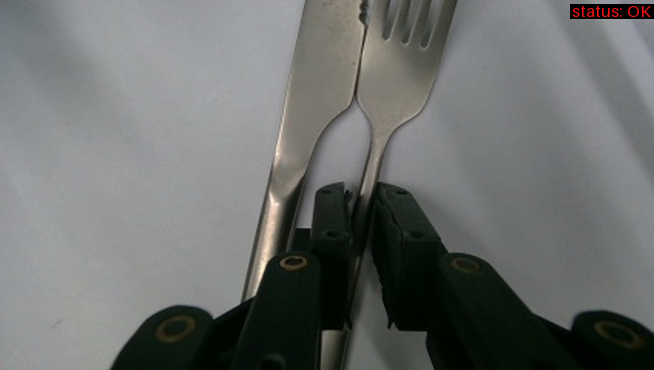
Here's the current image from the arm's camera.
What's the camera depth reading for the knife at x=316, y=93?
10.3 cm.
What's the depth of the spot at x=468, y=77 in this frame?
10.0 cm.
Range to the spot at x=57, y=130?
11.2 cm.
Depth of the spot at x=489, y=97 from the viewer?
10.0 cm.
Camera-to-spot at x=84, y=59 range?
10.9 cm.
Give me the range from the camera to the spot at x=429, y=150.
10.2 cm.
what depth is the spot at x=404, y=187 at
10.3 cm.
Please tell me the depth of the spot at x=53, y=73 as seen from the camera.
11.0 cm.
